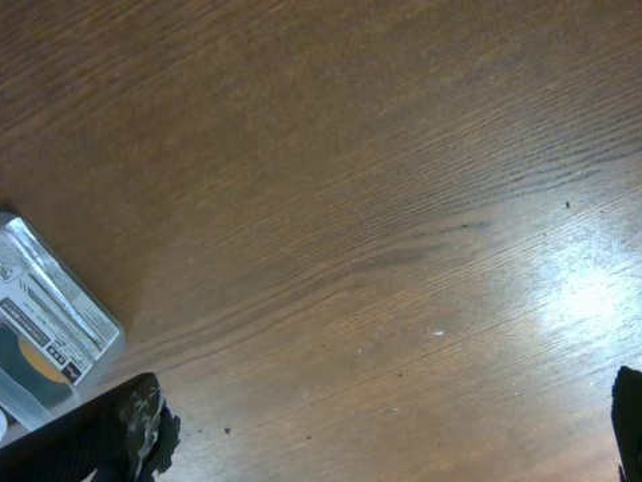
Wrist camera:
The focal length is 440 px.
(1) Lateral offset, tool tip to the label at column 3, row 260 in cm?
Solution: left by 19.7
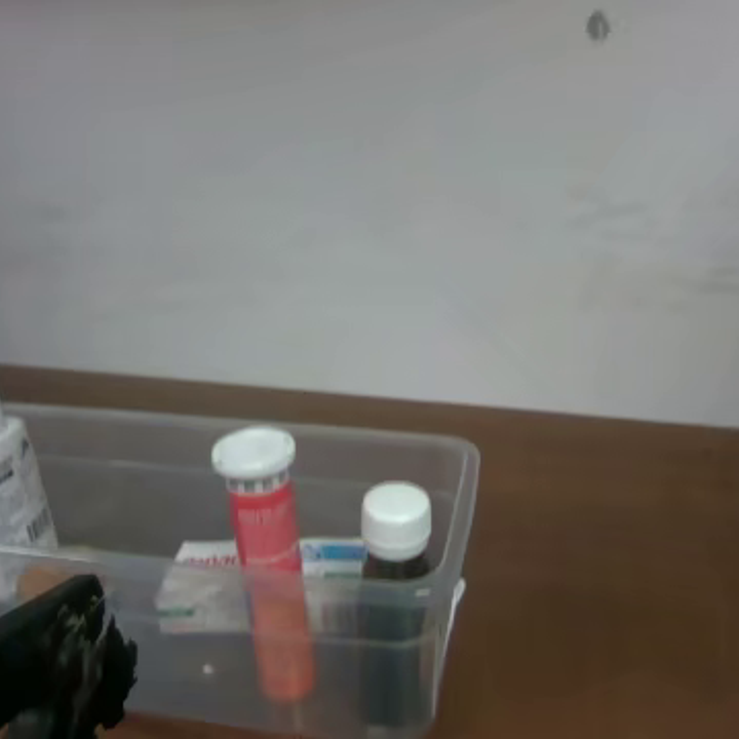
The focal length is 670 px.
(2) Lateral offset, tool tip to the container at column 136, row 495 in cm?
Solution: left by 18.9
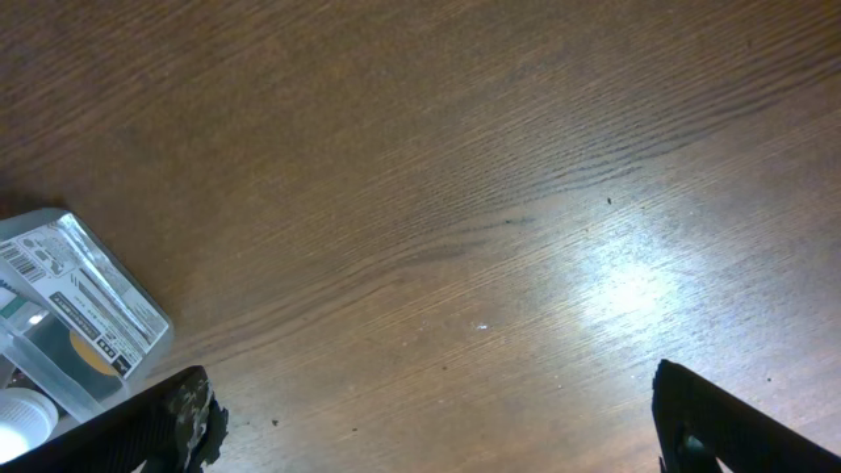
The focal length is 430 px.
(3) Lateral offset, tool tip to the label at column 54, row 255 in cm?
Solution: left by 19.7
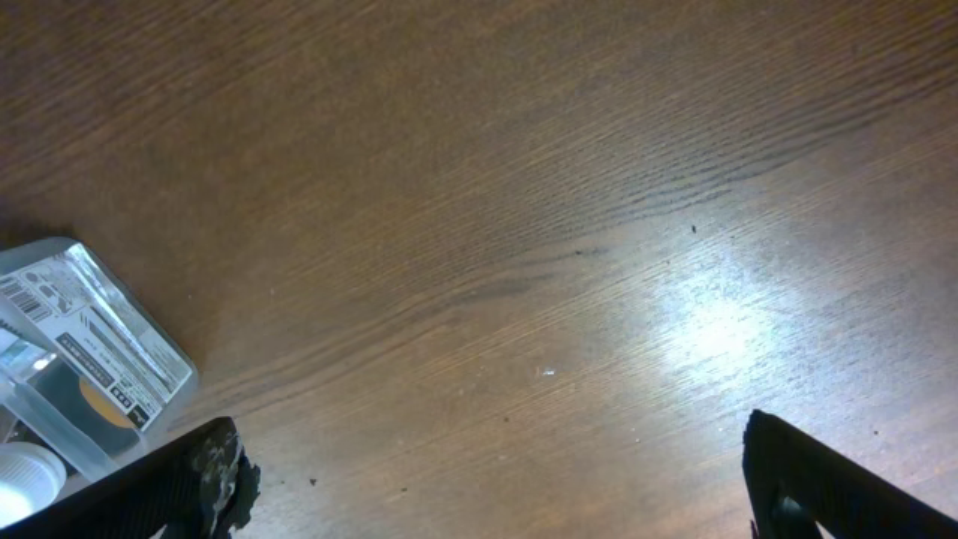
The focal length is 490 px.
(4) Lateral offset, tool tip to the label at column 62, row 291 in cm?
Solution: left by 19.7
